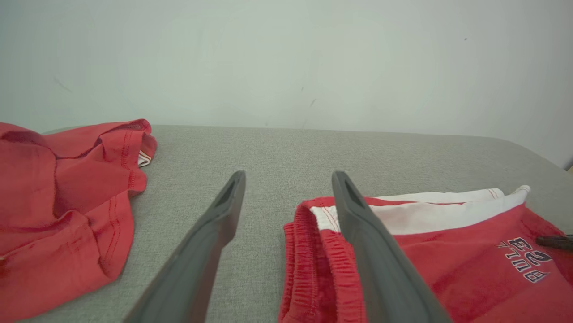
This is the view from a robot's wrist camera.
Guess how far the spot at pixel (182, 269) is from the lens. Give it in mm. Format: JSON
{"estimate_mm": 61}

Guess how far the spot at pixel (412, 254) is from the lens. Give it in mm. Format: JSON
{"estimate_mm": 173}

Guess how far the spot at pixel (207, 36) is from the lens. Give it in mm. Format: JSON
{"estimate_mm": 457}

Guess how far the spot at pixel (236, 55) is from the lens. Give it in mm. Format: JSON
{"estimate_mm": 484}

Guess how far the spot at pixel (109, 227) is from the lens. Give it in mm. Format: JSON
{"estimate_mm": 187}

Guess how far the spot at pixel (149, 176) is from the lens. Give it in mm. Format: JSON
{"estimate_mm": 256}

